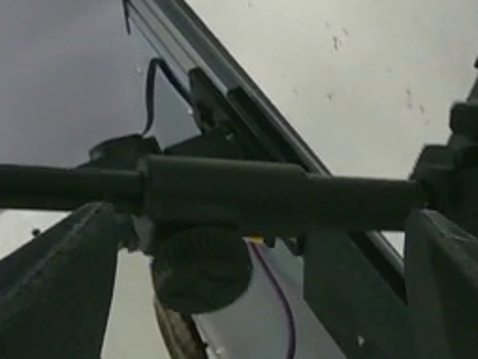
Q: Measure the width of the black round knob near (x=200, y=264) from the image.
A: 2.4 cm
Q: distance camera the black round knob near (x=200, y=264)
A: 18.3 cm
